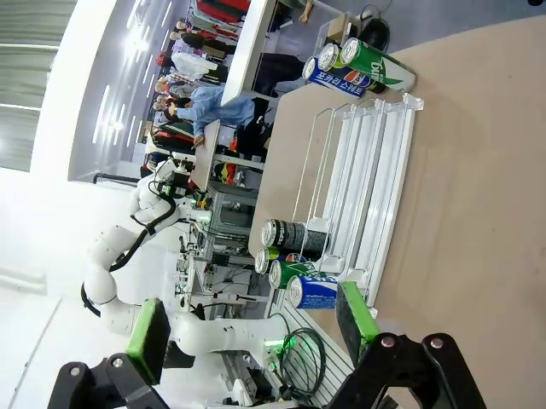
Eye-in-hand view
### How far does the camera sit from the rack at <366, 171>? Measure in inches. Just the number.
23

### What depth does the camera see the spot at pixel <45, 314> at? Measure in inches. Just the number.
117

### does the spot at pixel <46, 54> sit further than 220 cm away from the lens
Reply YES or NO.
YES

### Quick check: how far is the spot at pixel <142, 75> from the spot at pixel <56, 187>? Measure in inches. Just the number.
131

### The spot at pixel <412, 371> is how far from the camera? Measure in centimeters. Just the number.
9

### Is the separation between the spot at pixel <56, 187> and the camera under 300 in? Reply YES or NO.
YES

